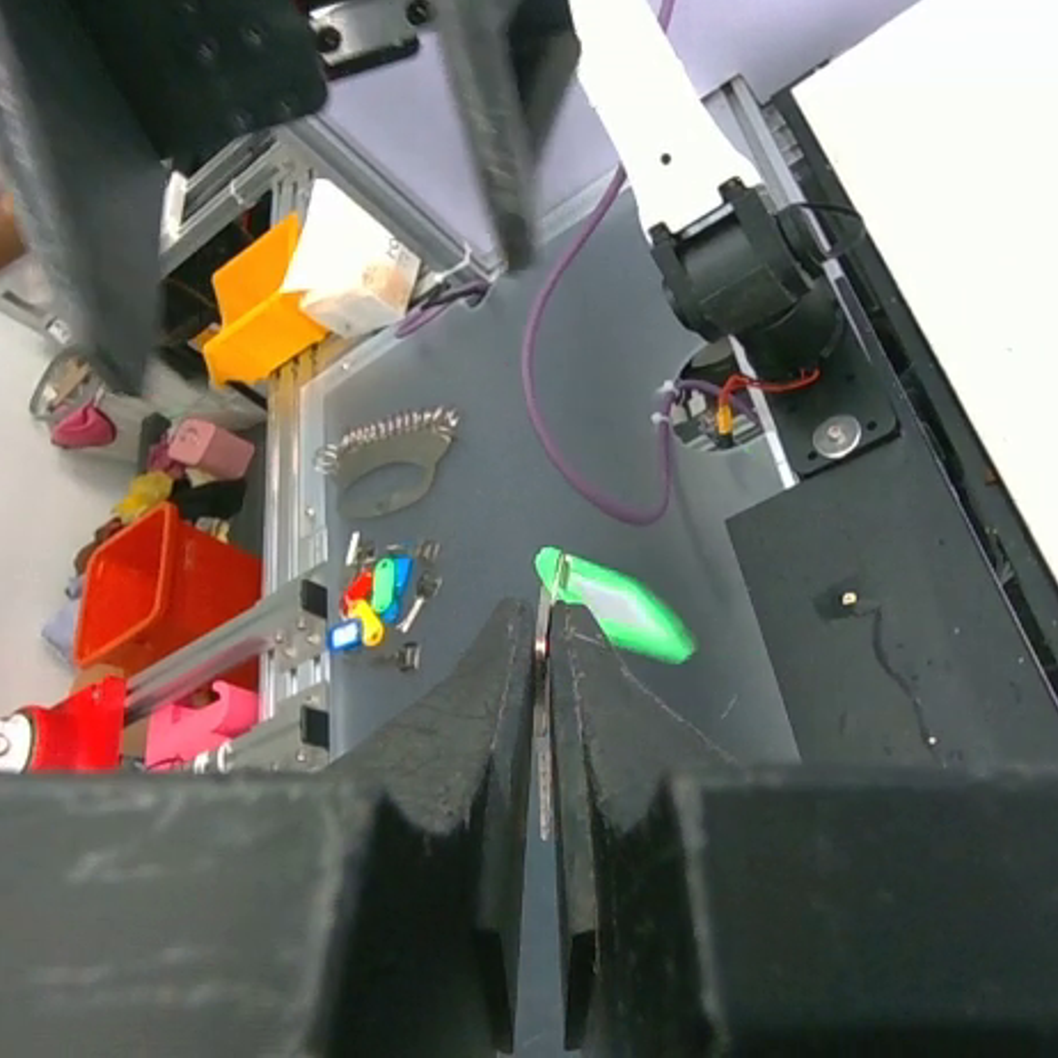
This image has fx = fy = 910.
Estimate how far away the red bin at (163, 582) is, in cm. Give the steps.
Real size: about 36.1 cm
Edge pixels: (76, 635), (226, 543)
Apparent size = sqrt((226 - 76)^2 + (635 - 543)^2) = 176 px
Depth = focal length * real size / apparent size = 910 * 36.1 / 176 = 186.7 cm
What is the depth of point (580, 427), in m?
0.702
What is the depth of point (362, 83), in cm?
71.1
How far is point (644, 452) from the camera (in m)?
0.653
